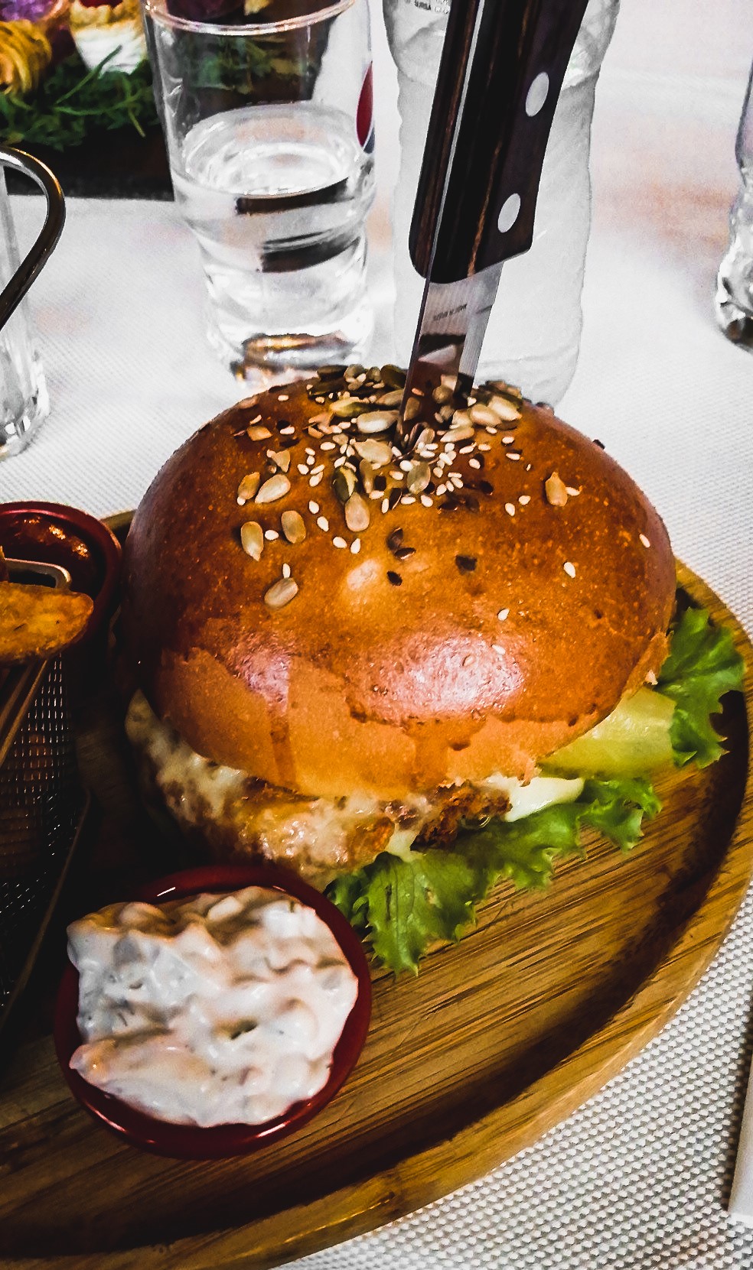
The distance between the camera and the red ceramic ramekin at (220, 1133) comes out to 30.3 centimeters.
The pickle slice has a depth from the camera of 37.3 centimeters.
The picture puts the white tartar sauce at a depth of 30.8 centimeters.
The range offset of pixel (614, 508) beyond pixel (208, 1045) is 5.5 centimeters.
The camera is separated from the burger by 33.6 centimeters.
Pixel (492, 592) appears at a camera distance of 34.0 centimeters.
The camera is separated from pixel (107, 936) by 31.4 centimeters.
